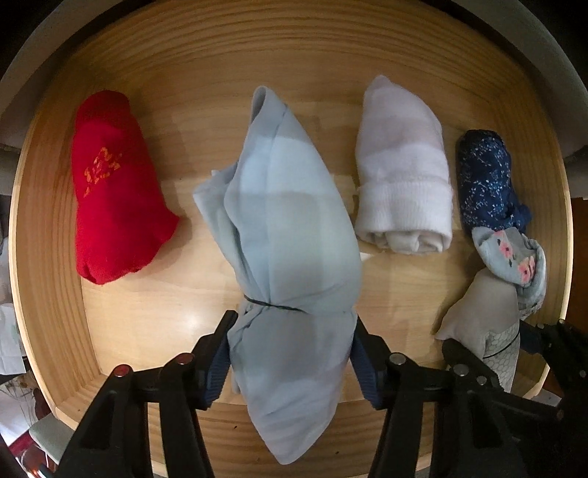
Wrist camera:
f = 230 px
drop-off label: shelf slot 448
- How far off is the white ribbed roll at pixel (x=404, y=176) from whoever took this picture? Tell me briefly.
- It's roughly 85 mm from the lens.
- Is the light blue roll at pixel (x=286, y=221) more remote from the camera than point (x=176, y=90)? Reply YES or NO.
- NO
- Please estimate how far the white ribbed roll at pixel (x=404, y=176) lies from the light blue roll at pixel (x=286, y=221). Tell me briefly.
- roughly 54 mm
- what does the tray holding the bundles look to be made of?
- light-coloured wood
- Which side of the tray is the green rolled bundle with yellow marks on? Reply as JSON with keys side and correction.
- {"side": "left", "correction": "the bundle with yellow marks is red, not green"}
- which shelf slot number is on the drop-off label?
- slot 448
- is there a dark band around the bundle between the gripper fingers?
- Yes, a thin dark band goes around it.
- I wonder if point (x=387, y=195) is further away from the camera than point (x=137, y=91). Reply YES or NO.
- NO
